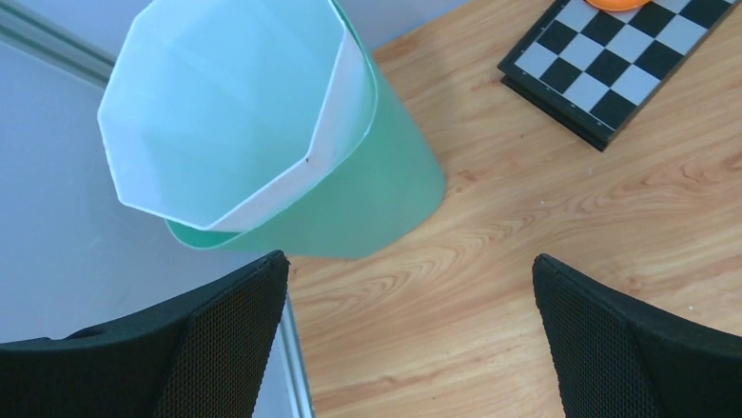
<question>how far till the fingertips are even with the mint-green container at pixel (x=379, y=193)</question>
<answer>0.164 metres</answer>
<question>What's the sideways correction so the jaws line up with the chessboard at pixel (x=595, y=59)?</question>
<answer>right 0.203 metres</answer>
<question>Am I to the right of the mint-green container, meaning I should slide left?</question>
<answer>yes</answer>
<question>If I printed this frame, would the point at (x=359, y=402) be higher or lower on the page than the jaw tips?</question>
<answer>lower</answer>
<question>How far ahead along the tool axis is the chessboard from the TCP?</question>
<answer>0.347 metres</answer>
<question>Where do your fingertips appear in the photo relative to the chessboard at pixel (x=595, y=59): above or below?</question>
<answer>below</answer>
